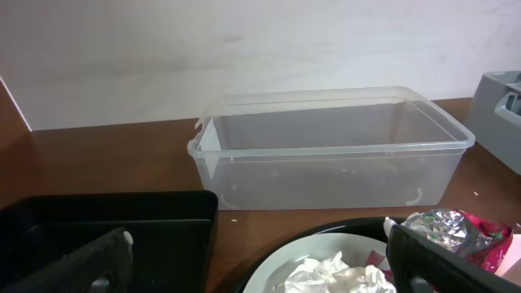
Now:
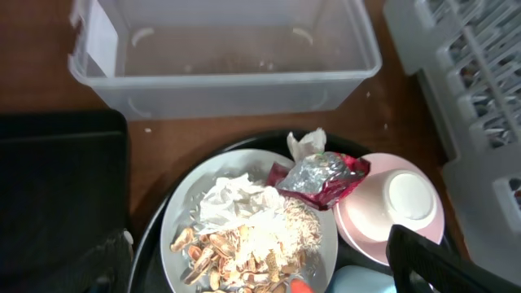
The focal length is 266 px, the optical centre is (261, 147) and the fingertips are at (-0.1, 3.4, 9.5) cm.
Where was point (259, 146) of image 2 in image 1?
[351, 231]
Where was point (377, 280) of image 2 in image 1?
out of view
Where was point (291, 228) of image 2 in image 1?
out of view
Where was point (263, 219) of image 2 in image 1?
out of view
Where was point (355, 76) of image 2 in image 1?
[451, 147]
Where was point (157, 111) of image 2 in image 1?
[245, 204]
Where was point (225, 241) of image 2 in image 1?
out of view
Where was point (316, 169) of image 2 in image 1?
[430, 226]
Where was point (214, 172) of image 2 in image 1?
[300, 259]
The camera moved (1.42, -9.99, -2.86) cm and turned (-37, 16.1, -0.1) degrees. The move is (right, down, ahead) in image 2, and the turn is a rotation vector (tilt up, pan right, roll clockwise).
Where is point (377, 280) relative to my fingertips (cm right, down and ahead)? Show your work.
In image 1: out of view, so can't triangulate
Estimated depth ~ 27.5 cm
Right of the camera ~ 12.2 cm
Down from the camera ~ 14.0 cm
From the fingertips = (right, down, depth) - fingertips = (12.2, 14.0, 27.5) - (-0.1, 3.4, 9.5) = (12.3, 10.6, 18.0) cm
Is that point where the fingertips would close? no
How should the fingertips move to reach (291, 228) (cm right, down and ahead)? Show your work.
In image 1: out of view, so can't triangulate
Estimated depth ~ 29.1 cm
Right of the camera = (x - centre x) * depth / focal length = (291 - 261) * 29.1 / 266 = 3.3 cm
Down from the camera = (y - centre y) * depth / focal length = (228 - 147) * 29.1 / 266 = 8.9 cm
From the fingertips = (right, down, depth) - fingertips = (3.3, 8.9, 29.1) - (-0.1, 3.4, 9.5) = (3.4, 5.5, 19.6) cm
Is that point where the fingertips would close? no
